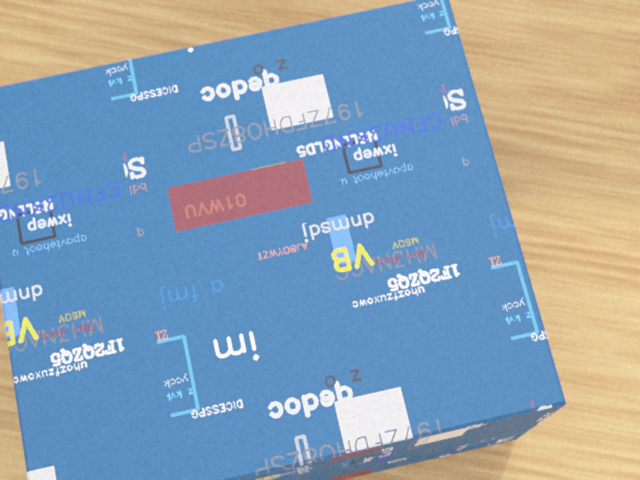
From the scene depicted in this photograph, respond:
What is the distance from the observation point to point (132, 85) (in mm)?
295

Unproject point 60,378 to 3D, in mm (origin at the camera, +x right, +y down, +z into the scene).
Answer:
(-63, 34, 273)

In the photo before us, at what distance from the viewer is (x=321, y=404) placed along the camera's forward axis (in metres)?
0.270

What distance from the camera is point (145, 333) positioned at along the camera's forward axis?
10.85 inches

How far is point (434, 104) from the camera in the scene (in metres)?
0.293

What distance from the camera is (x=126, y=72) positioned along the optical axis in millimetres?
296

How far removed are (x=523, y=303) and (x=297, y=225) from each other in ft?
0.196

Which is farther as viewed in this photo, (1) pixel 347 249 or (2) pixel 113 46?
(2) pixel 113 46

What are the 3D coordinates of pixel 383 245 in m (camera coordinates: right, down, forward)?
(0.016, 0.001, 0.282)

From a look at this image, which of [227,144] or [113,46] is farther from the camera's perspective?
[113,46]

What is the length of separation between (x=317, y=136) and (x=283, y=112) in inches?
0.44

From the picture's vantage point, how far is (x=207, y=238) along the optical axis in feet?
0.927

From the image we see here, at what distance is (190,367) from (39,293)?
0.043 meters

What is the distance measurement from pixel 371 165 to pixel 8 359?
5.55 inches

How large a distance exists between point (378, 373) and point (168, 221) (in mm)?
66

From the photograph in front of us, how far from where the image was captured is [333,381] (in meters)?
0.272

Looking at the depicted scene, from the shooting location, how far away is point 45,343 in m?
0.275

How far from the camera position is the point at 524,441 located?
1.129ft

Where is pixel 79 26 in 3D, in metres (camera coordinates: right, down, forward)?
(-0.083, -0.074, 0.386)

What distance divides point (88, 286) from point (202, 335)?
32 millimetres
